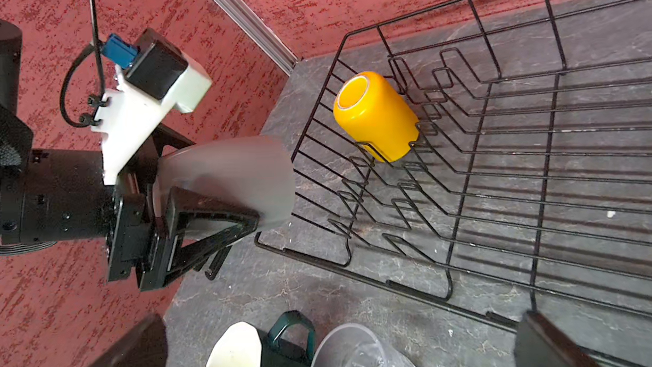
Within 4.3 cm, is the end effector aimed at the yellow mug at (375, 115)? Nope.
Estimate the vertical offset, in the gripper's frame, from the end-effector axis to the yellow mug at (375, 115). Move 9.0 cm down.
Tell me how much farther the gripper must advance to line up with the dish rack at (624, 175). The dish rack at (624, 175) is 22.4 cm ahead.
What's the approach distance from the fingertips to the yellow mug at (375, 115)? I'd say 33.8 cm.
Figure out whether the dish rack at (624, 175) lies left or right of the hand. Looks like right.
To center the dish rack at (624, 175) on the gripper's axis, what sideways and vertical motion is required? Move 26.9 cm right and 9.6 cm down.
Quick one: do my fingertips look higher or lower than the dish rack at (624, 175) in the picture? In the picture, the fingertips appear lower than the dish rack at (624, 175).
